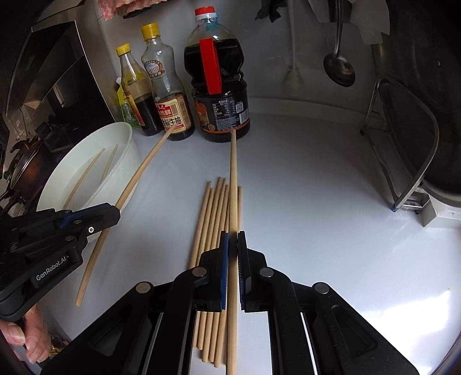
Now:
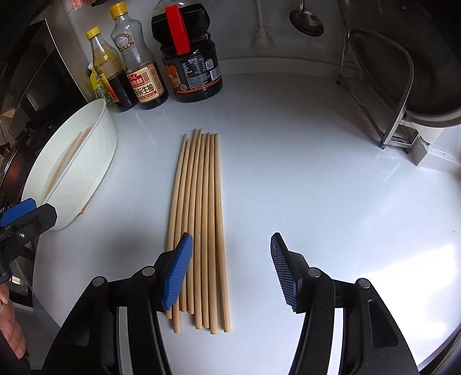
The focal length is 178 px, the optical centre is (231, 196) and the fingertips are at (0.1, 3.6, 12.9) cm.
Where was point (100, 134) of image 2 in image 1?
[125, 157]
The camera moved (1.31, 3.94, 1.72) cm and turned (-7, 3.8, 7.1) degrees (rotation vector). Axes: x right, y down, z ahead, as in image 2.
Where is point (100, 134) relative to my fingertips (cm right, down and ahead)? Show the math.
Match in image 1: (125, 157)
Lens distortion: too large to triangulate
Depth ≈ 20.2 cm
Right of the camera ≈ -20.0 cm
Down from the camera ≈ -9.4 cm
From the fingertips = (right, down, depth) - fingertips = (-20.0, -9.4, 20.2) - (0.1, 3.6, 12.9) = (-20.1, -13.0, 7.3) cm
Would closing now pinch that exact spot? no
